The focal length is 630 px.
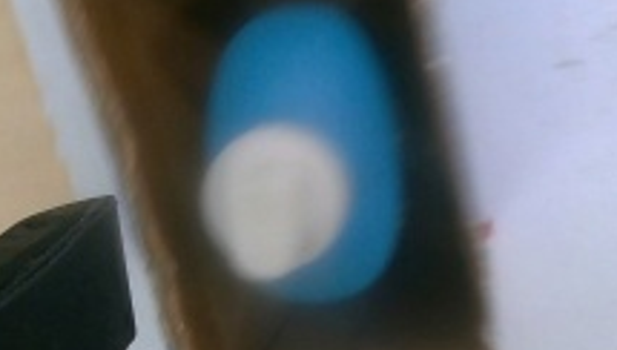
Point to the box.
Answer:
[253,142]

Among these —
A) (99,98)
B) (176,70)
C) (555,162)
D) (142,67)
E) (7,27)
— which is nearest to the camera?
(99,98)

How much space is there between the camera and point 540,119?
309 millimetres

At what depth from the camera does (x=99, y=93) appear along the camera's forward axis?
185mm

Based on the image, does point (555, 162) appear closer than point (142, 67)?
No

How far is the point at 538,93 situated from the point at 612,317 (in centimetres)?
12.6

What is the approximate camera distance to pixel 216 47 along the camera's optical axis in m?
0.266

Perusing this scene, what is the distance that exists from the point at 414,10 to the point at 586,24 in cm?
8.5

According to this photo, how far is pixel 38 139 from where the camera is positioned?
396mm

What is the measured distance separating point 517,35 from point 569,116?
4.8 cm

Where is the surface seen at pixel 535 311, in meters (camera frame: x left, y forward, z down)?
(-0.123, 0.324, 0.074)

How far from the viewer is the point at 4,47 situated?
0.389m

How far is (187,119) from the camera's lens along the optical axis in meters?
0.228

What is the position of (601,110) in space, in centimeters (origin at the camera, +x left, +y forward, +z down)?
(-14.8, 30.2, -3.3)

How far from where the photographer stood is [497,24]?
1.008 ft

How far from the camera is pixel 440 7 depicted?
12.32 inches

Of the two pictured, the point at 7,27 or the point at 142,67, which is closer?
the point at 142,67

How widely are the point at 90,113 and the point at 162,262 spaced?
20.9cm
